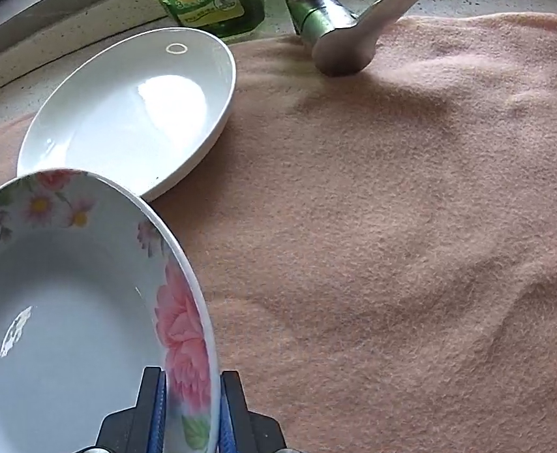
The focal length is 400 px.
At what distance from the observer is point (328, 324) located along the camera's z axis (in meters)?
0.197

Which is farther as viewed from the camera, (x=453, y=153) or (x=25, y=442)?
(x=453, y=153)

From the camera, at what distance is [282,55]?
0.284m

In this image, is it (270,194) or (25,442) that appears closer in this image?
(25,442)

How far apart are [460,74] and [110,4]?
37.2 cm

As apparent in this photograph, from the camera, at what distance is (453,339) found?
7.15 inches

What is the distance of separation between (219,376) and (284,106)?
19.6 cm

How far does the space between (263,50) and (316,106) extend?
0.254 ft

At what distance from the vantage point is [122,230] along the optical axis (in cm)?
13.7

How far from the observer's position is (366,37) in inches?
9.09

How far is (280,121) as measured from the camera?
25.4 cm

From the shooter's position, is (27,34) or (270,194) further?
(27,34)

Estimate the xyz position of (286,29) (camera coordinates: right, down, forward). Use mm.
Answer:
(17, -188, 354)

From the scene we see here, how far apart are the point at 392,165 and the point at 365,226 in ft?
0.141

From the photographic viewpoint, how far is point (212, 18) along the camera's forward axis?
340mm

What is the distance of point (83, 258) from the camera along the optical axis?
5.94 inches

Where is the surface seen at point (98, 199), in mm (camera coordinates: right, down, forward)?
(-66, -11, 140)

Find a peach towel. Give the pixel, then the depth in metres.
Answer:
[444, 258], 0.197 metres
